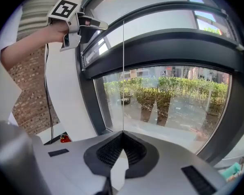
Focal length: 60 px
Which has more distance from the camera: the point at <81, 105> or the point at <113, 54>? The point at <81, 105>
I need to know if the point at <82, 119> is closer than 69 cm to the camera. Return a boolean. True
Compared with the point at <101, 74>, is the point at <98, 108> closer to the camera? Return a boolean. False
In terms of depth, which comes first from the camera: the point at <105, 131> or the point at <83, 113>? The point at <83, 113>
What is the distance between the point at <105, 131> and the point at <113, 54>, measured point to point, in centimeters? 68.7 cm
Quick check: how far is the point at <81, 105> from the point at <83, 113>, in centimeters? 7.8 cm
